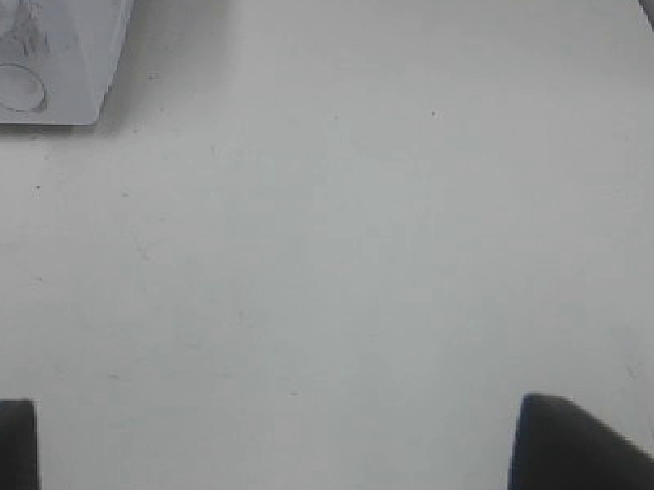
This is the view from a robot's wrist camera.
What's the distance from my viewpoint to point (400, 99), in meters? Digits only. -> 0.554
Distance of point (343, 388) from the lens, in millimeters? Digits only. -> 395
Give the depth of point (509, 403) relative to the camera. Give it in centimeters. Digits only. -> 39.3
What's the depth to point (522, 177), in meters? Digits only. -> 0.504
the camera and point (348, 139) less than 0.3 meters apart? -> no
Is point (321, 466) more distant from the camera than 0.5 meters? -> no
